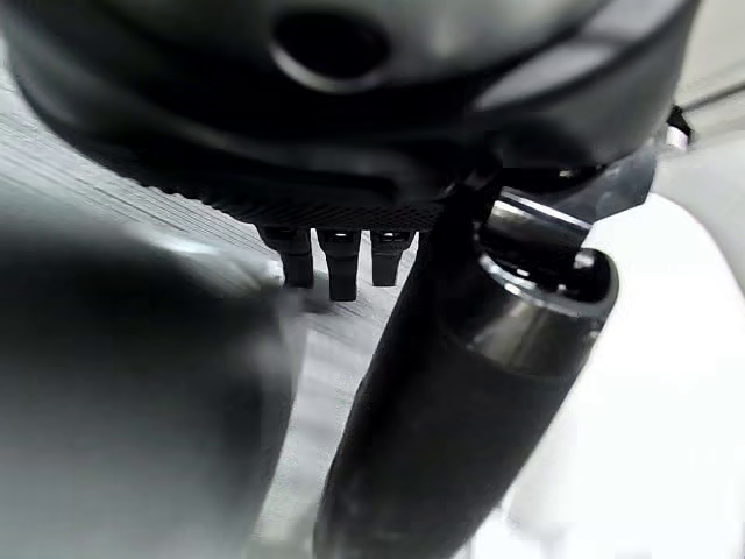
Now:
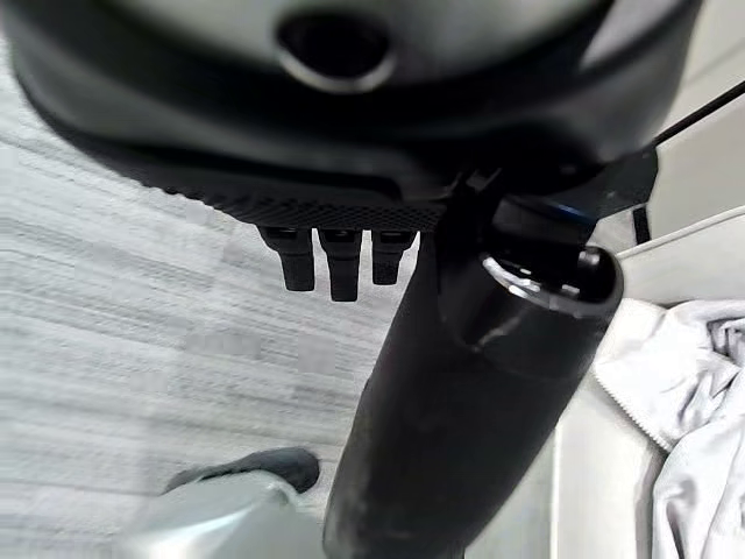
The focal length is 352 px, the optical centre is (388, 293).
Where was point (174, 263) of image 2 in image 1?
hidden
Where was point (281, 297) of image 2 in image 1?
hidden
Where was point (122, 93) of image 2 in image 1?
on the gripper
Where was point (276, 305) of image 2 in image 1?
hidden
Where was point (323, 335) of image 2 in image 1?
hidden
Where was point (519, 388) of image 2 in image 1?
on the gripper
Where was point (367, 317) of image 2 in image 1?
hidden
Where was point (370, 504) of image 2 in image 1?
on the gripper
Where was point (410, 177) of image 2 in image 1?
on the gripper
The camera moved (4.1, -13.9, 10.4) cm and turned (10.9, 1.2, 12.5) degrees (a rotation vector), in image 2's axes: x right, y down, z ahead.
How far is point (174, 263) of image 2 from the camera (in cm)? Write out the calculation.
Same point in image 1: hidden, so can't triangulate
Estimated depth ≈ 53.7 cm
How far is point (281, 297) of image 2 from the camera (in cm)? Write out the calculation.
Same point in image 1: hidden, so can't triangulate
Estimated depth ≈ 58.3 cm
